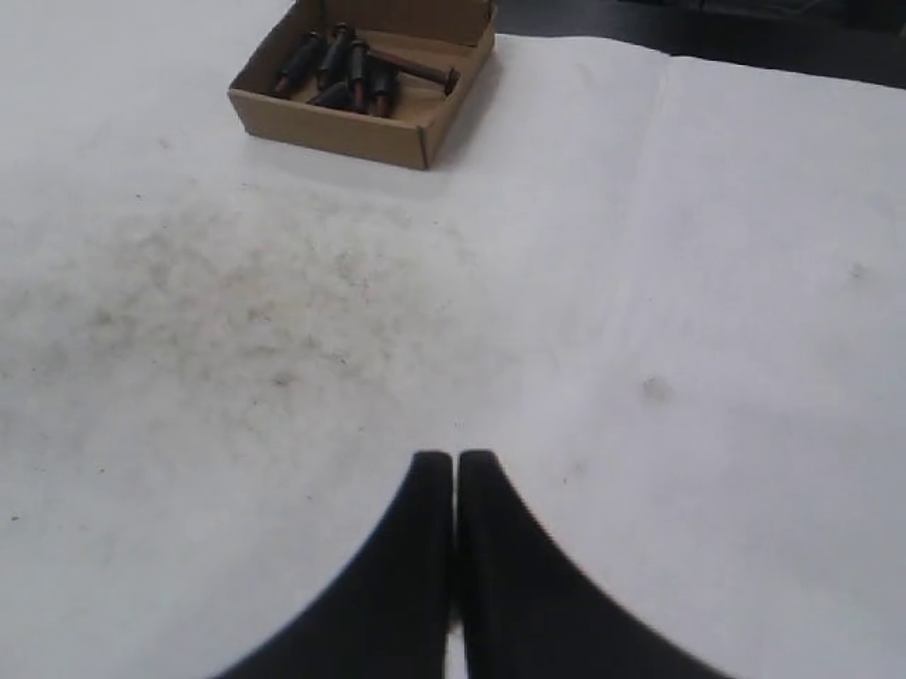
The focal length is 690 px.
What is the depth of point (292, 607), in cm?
33.2
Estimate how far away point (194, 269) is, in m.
0.46
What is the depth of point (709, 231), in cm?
44.6
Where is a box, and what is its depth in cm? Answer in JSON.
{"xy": [334, 125], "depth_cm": 48.9}
